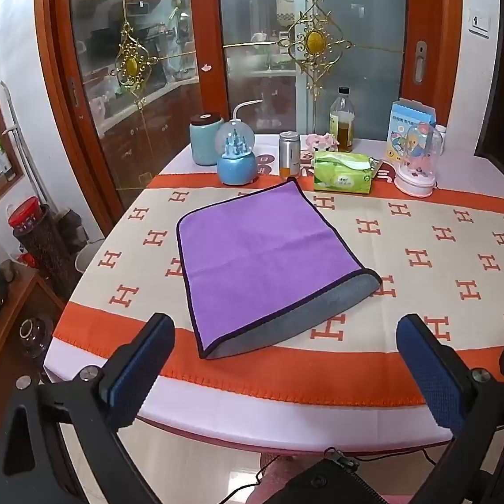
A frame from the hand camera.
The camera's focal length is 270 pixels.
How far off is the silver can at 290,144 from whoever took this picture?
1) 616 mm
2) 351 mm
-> 1
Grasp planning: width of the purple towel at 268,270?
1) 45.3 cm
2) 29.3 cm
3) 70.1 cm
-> 2
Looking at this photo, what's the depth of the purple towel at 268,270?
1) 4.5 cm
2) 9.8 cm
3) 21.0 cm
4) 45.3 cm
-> 4
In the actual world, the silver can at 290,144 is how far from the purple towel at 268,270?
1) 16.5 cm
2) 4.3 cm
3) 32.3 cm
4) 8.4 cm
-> 3
